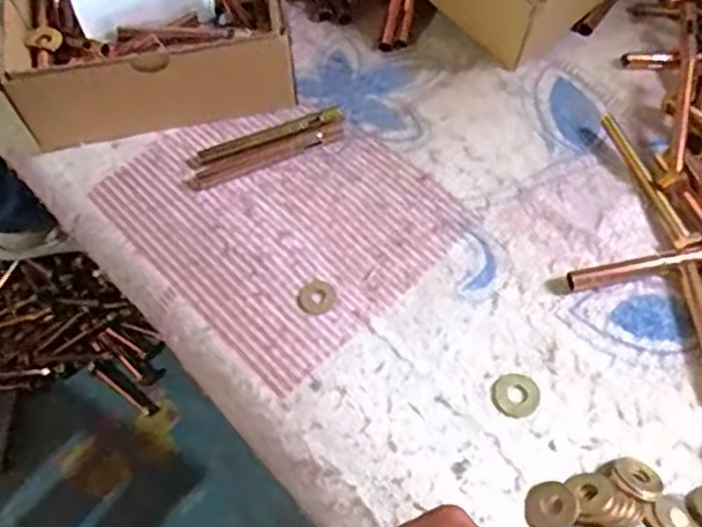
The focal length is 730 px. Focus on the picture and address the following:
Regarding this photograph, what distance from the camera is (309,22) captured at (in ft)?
1.879

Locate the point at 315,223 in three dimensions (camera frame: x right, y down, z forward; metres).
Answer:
(-0.023, -0.026, 0.464)

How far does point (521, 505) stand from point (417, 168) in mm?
222

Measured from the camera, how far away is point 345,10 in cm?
57.6

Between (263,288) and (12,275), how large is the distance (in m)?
0.688

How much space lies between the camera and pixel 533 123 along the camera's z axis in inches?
19.79

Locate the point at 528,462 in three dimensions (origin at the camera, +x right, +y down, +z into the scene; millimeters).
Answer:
(93, 104, 383)

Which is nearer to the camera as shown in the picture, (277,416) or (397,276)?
(277,416)

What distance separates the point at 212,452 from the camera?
2.992ft

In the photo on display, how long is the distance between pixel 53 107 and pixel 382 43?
0.800 feet

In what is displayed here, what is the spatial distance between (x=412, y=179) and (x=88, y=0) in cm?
24.6

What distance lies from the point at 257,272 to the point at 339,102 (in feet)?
0.513

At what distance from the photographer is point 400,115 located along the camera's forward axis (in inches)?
20.33

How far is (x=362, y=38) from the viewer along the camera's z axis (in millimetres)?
563

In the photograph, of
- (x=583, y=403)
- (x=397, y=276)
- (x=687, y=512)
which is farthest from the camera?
(x=397, y=276)

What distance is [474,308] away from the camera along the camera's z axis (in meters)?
0.434

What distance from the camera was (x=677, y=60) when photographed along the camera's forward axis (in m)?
0.524

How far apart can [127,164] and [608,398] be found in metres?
0.340

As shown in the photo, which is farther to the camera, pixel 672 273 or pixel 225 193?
pixel 225 193

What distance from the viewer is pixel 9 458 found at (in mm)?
925

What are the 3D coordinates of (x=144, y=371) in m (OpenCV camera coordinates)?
(-0.269, 0.141, 0.960)

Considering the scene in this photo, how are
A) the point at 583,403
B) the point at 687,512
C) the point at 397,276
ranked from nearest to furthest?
the point at 687,512
the point at 583,403
the point at 397,276

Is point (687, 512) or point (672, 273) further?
point (672, 273)
